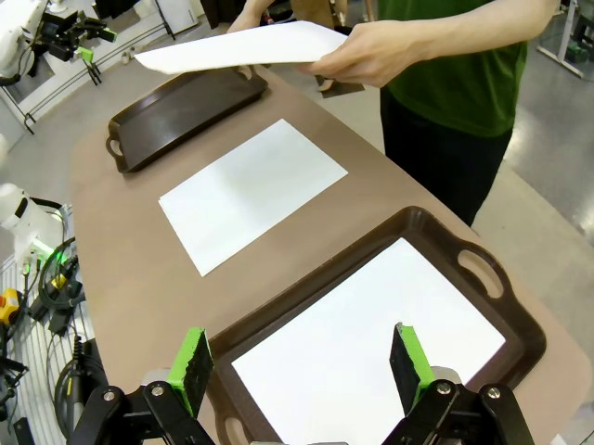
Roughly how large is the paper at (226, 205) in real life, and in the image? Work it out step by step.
True span ~ 29.9 cm
Endpoints: (179, 238), (315, 145)
Span in the image = sqrt((315 - 179)**2 + (238 - 145)**2) = 165 px
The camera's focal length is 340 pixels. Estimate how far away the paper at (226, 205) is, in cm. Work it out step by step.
Depth = focal length * true span / span in the image = 340 * 29.9 / 165 = 61.6 cm
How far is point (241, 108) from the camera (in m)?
0.721
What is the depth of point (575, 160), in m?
1.482
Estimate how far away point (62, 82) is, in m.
3.357
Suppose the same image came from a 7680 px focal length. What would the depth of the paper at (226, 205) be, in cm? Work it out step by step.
Depth = focal length * true span / span in the image = 7680 * 29.9 / 165 = 1391.7 cm
